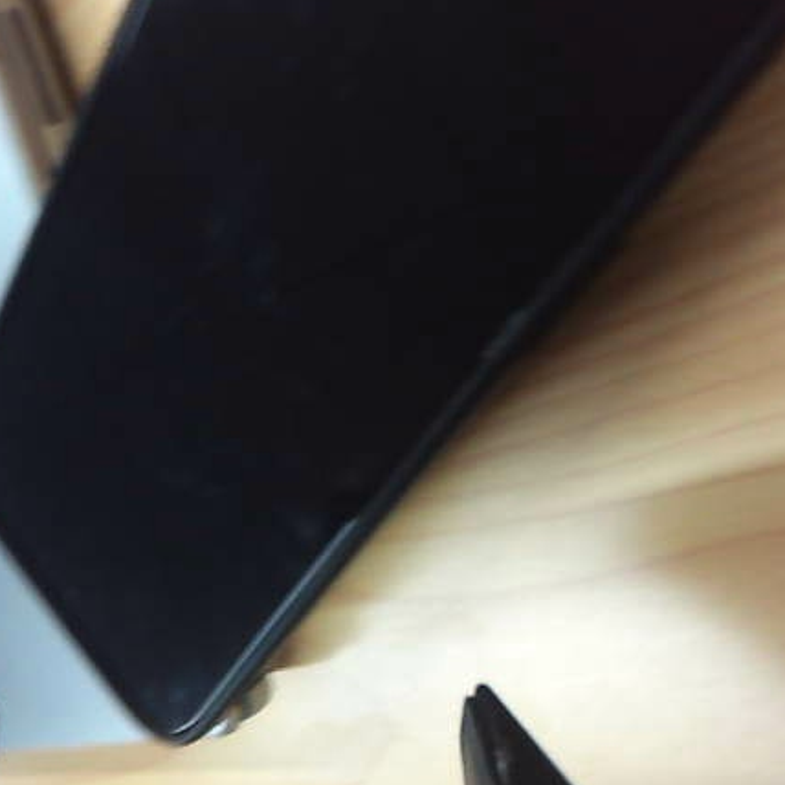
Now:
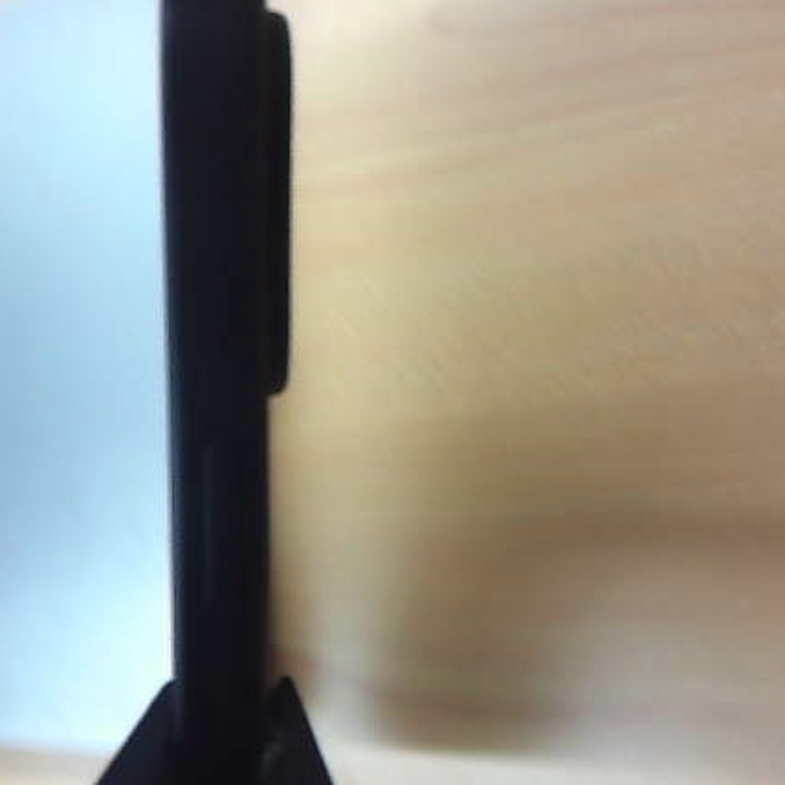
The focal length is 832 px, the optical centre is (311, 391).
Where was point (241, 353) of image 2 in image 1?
moved
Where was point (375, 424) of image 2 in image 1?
hidden
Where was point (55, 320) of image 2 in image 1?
out of view
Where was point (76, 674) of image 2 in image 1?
[63, 645]
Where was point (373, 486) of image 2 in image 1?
hidden
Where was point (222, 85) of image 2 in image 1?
moved
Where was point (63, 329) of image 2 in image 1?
out of view
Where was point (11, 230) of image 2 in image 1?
out of view
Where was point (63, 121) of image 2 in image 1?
out of view
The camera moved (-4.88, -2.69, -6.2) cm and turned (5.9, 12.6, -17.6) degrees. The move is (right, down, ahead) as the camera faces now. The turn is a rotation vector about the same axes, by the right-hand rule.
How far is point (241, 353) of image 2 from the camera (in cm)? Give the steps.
Same point in image 1: it moved, so can't triangulate
Depth ≈ 7.8 cm
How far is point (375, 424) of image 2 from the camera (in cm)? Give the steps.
Same point in image 1: hidden, so can't triangulate
Depth ≈ 20.8 cm
